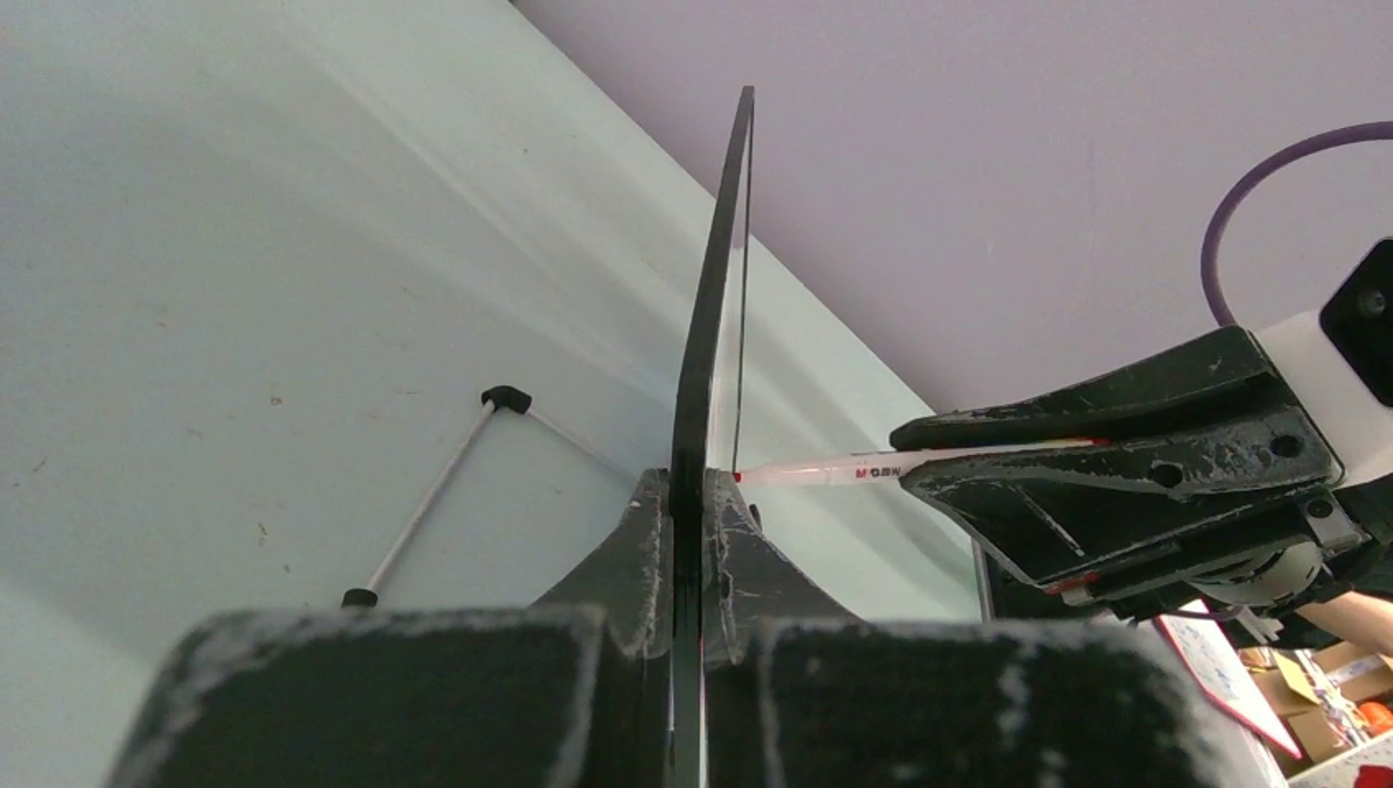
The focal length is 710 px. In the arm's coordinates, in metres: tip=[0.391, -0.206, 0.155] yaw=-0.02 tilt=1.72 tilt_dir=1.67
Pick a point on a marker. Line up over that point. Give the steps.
Marker: at (878, 467)
Going straight down, the gripper lands at: (399, 748)
Offset right in the image ≈ 0.083 m
Offset up in the image ≈ 0.064 m
Image right, in the arm's axes = (cos(yaw), sin(yaw)) = (cos(-0.02), sin(-0.02)) = (1.000, -0.020)
Image up, in the arm's axes = (-sin(yaw), cos(yaw)) = (0.020, 1.000)
Move = offset right × image right + offset up × image up = 0.083 × (1.000, -0.020) + 0.064 × (0.020, 1.000) = (0.084, 0.062) m
New position = tip + move = (0.391, -0.206) + (0.084, 0.062) = (0.475, -0.144) m
Distance to move = √(0.084² + 0.062²) = 0.104 m
Lined up to begin with (within 0.02 m)? 0.104 ≥ 0.02, so no
